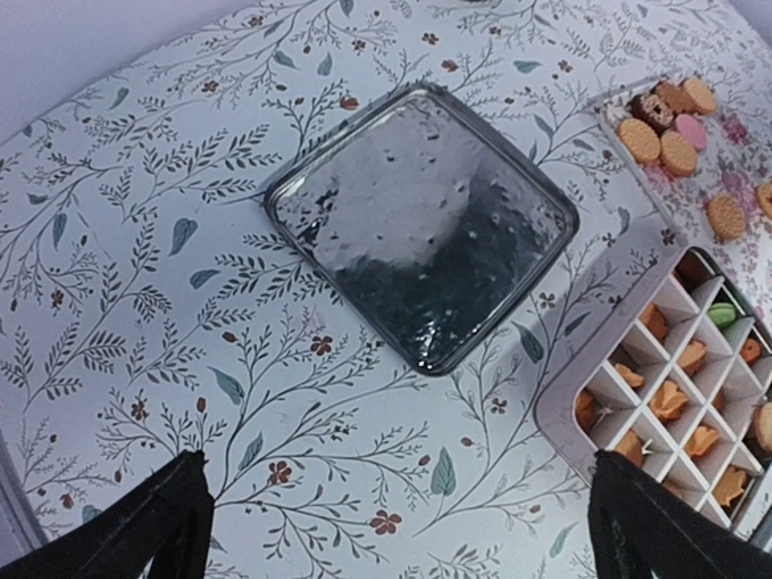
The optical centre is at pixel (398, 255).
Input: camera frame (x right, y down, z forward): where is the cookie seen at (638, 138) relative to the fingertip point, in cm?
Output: 22.6, -16.1, 28.2
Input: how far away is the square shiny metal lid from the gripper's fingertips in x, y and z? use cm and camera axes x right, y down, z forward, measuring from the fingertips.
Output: 2.3, -7.6, 23.9
